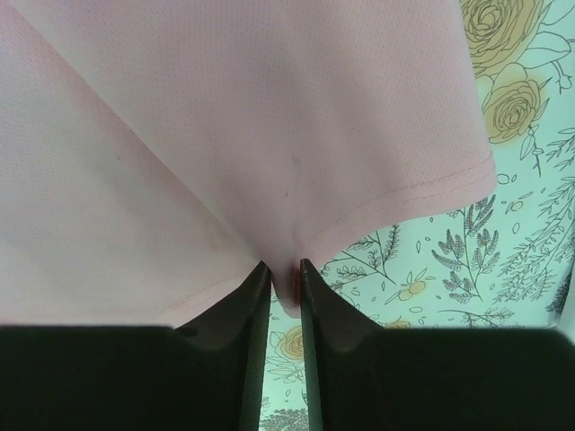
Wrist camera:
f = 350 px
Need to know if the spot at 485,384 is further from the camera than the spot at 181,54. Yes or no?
No.

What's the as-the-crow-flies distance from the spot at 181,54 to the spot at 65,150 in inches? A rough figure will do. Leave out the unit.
2

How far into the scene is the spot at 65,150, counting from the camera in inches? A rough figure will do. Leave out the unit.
5

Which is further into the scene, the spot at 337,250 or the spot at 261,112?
spot at 337,250

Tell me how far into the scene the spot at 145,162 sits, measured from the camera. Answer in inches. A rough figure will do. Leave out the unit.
5

